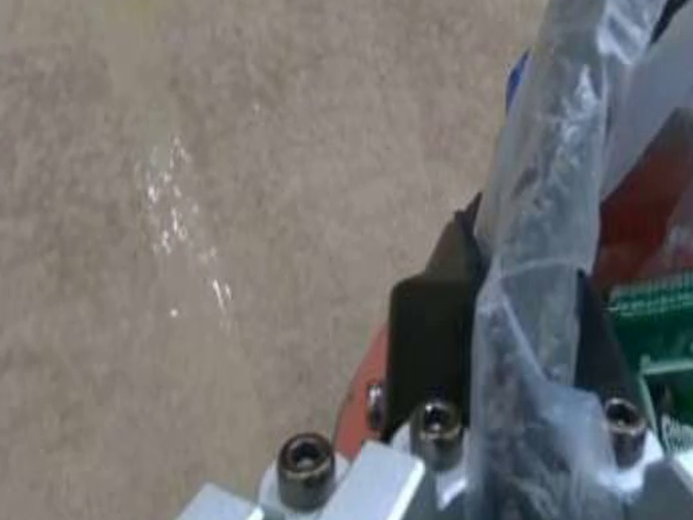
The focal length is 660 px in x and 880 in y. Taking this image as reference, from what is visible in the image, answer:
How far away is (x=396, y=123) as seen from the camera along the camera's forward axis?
54.2cm

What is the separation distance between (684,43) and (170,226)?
1.330 feet

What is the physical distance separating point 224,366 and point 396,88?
0.232 m

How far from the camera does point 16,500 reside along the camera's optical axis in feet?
1.319

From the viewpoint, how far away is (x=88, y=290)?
0.456 metres

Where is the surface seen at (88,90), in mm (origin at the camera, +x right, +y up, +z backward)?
(-192, 96, -517)

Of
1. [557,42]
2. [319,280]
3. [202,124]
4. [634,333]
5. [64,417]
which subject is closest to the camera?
[557,42]

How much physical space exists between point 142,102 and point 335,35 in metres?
0.164

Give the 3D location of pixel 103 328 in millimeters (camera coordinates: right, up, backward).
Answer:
(-157, -34, -448)

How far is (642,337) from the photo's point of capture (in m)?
0.164

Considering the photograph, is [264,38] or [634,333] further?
[264,38]

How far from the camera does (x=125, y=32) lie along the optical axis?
54.3 cm

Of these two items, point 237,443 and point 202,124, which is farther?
point 202,124

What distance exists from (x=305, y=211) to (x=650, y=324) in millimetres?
354

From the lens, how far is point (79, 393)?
429 millimetres

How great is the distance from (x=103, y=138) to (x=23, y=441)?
0.174 metres

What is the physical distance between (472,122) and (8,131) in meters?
0.354

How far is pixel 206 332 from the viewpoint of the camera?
45.4cm

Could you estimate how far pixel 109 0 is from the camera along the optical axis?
21.80 inches

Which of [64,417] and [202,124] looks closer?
[64,417]

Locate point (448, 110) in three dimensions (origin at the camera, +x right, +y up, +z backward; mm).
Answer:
(89, 96, -553)

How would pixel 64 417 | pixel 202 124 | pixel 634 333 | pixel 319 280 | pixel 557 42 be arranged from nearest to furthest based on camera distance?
pixel 557 42 → pixel 634 333 → pixel 64 417 → pixel 319 280 → pixel 202 124

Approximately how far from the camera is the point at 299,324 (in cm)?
46.3
